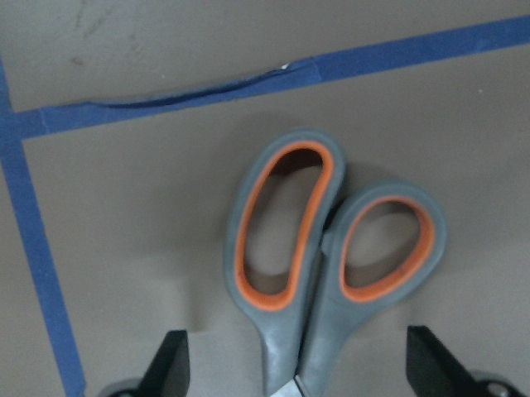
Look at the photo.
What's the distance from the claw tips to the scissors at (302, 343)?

1.1 cm.

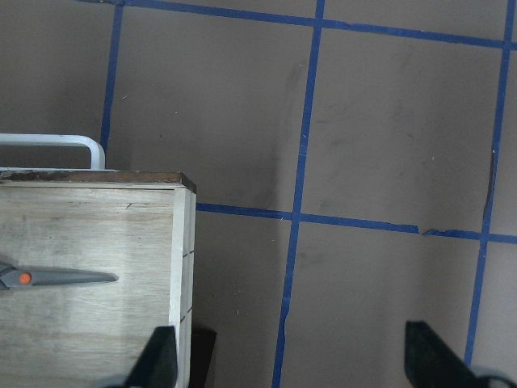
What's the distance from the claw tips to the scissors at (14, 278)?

29.5 cm.

